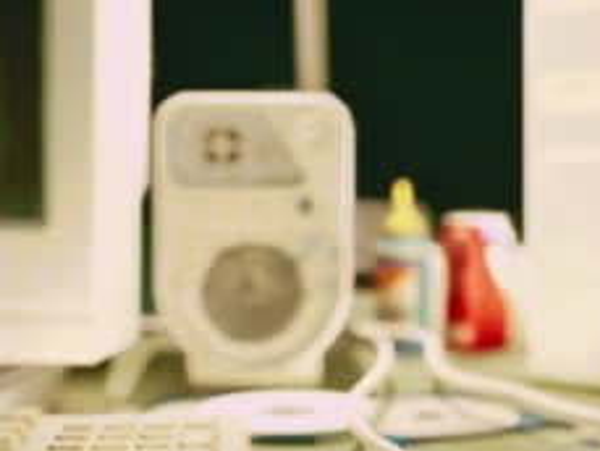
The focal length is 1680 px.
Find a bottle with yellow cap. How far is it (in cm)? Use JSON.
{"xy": [410, 266], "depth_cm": 117.1}
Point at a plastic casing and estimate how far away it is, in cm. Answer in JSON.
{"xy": [258, 226], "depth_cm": 104.0}
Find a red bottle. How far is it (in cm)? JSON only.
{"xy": [470, 289], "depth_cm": 120.0}
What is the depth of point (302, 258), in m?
1.037
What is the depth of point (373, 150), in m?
1.454
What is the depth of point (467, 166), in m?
1.451
